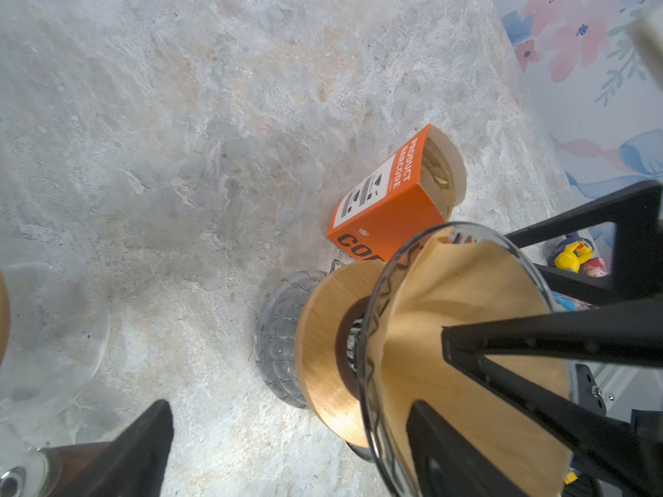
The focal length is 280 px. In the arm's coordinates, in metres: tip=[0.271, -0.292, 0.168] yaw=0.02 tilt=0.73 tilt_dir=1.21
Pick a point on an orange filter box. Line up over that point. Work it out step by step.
Orange filter box: at (405, 197)
Where the gripper would land: (232, 353)
Offset right in the image ≈ 0.102 m
Offset up in the image ≈ 0.106 m
Image right, in the arm's axes = (cos(yaw), sin(yaw)) = (cos(0.02), sin(0.02)) = (1.000, 0.020)
Image up, in the arm's axes = (-sin(yaw), cos(yaw)) = (-0.020, 1.000)
Move = offset right · image right + offset up · image up = 0.102 · (1.000, 0.020) + 0.106 · (-0.020, 1.000) = (0.100, 0.108) m
Goal = tip + move = (0.271, -0.292) + (0.100, 0.108) = (0.371, -0.184) m
Distance to move = √(0.100² + 0.108²) = 0.147 m
Lined up already (within 0.02 m)? 0.147 ≥ 0.02, so no
